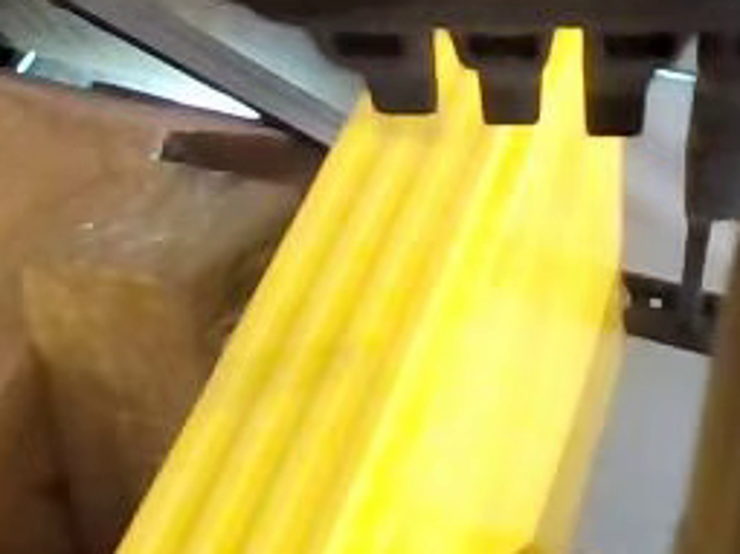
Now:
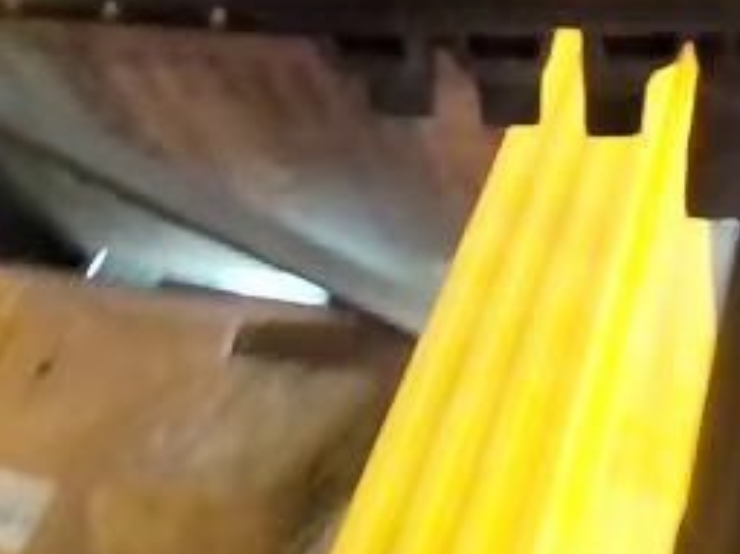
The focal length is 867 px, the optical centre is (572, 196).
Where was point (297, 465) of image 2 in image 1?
[221, 257]
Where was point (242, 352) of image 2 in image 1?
[170, 158]
